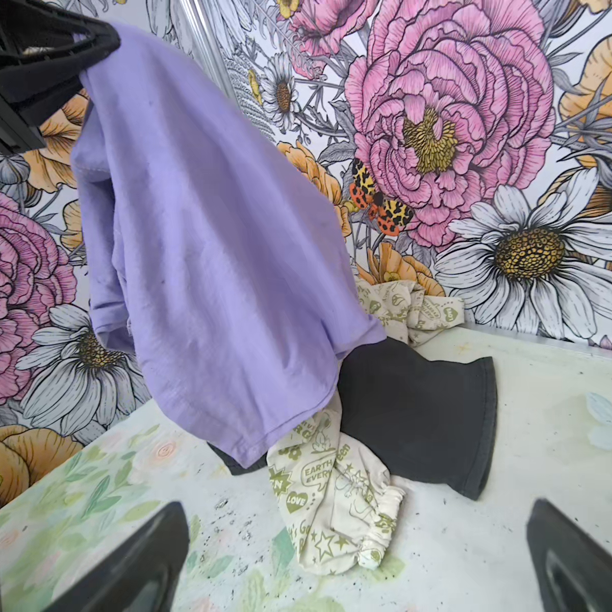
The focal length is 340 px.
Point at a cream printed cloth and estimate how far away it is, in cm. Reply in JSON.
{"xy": [337, 493], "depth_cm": 40.5}
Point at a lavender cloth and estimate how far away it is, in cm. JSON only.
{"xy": [218, 260], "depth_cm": 25.8}
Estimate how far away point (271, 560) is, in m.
0.39
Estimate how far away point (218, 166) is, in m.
0.27
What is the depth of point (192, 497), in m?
0.49
